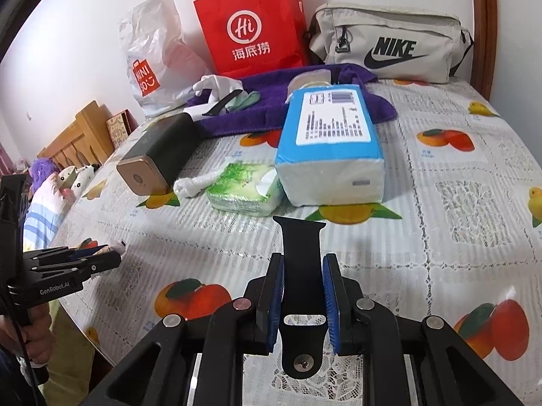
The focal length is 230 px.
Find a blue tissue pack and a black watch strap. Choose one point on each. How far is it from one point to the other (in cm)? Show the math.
Blue tissue pack: at (331, 149), depth ≈ 18.1 cm
Black watch strap: at (303, 261), depth ≈ 11.7 cm
Offset across the image ≈ 7.6 cm
Depth offset = 18.1 - 11.7 = 6.4 cm
Straight-line distance = √(offset across the image² + depth offset²) = √(7.6² + 6.4²) = 9.9 cm
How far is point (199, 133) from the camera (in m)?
0.337
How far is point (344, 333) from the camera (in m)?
0.067
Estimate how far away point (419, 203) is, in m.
0.198
